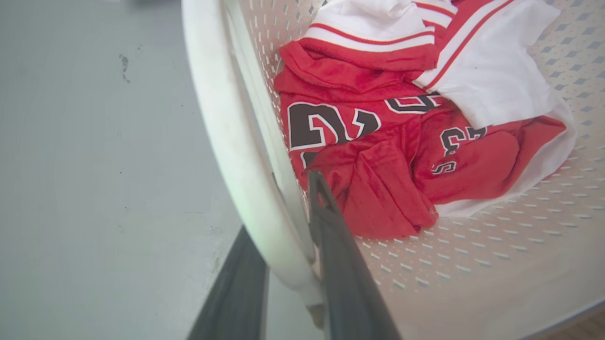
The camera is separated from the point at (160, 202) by 26 cm.
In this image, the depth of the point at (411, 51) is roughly 19 cm.
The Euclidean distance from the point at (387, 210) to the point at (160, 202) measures 24 cm.
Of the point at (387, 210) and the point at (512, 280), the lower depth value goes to the point at (512, 280).
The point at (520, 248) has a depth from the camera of 15 cm.
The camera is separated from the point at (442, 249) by 18 cm.
